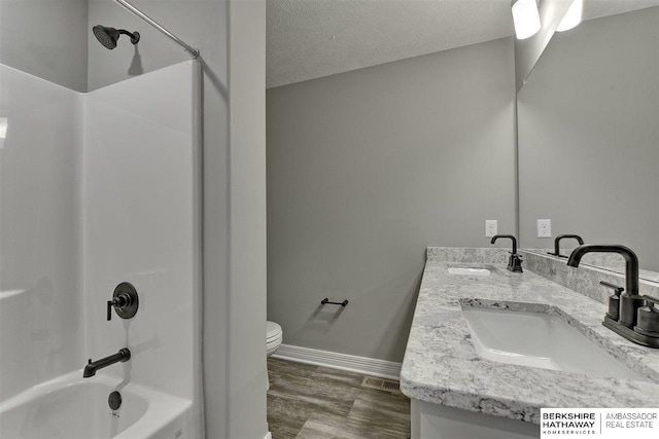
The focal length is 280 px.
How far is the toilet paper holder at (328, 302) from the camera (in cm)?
234.6
